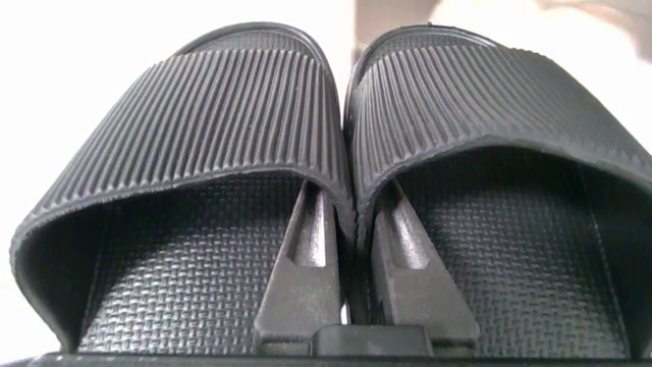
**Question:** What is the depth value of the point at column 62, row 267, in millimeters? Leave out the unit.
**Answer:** 97

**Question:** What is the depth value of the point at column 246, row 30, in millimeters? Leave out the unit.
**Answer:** 156

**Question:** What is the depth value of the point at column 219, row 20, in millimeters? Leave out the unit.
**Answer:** 421

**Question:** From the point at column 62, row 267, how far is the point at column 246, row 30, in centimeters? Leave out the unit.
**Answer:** 12.0

